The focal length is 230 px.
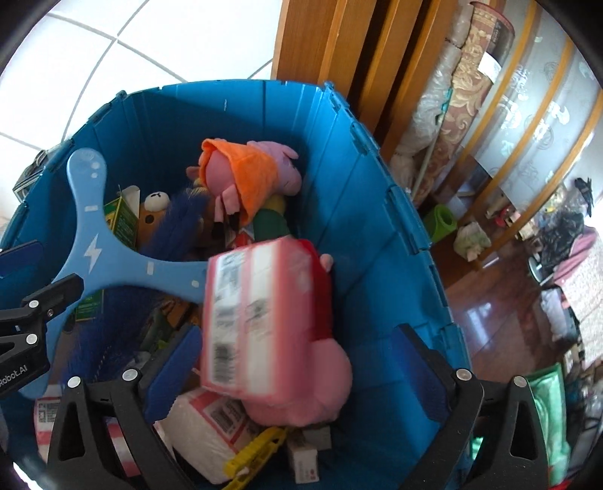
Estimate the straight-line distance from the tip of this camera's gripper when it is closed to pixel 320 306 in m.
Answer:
0.098

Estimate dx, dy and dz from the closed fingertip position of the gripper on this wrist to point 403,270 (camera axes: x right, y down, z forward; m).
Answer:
(0.077, -0.027, 0.028)

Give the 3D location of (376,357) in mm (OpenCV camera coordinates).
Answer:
(67, 85, 177)

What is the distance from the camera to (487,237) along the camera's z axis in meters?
0.910

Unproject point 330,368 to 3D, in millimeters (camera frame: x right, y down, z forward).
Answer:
(29, 98, 187)

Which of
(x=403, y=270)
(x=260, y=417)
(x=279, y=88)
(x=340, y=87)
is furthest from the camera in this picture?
(x=340, y=87)

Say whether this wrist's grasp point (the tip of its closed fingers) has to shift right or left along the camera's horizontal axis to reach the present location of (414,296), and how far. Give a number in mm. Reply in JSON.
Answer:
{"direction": "right", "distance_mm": 79}

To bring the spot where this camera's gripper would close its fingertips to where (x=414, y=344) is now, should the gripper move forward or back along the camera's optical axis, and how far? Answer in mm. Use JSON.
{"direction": "back", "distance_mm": 44}

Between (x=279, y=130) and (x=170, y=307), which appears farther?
(x=279, y=130)

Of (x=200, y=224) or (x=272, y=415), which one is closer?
(x=272, y=415)

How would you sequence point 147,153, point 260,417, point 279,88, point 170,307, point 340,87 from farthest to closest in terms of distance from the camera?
point 340,87 > point 147,153 > point 279,88 > point 170,307 > point 260,417

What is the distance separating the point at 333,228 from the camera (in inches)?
11.08

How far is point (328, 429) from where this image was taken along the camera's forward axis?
23.1 cm

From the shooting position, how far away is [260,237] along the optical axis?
37.7 cm

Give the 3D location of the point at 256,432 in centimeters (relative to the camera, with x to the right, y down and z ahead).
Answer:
(-4.1, 17.6, 18.1)

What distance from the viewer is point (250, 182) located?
306 mm

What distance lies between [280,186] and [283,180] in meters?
0.012

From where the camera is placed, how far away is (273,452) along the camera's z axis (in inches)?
6.79

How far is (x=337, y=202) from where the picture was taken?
27.1cm

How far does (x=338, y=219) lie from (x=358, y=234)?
2.03 inches

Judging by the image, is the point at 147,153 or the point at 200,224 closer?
the point at 200,224

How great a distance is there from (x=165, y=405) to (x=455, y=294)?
1.849m

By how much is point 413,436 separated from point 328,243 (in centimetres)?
23.6

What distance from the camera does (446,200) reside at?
3.480 ft

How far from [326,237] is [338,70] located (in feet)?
1.590

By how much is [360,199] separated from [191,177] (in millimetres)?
382

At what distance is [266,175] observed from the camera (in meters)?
0.330
